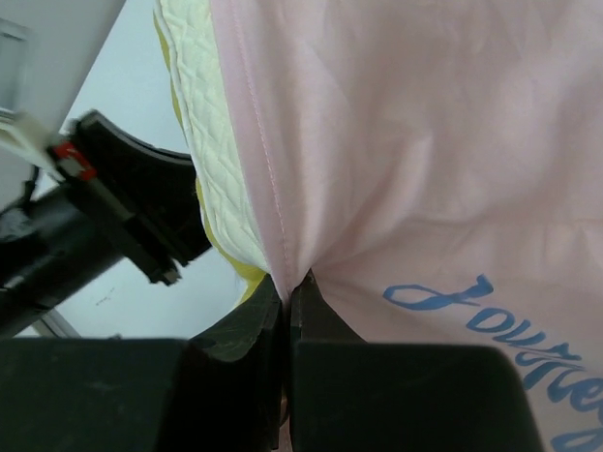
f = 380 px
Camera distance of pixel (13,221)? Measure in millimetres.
204
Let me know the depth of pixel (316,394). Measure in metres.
0.031
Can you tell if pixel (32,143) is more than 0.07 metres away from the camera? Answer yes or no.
yes
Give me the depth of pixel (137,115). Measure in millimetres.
559
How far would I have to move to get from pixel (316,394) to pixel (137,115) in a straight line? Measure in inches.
23.9
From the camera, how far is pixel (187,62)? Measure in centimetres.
13.8
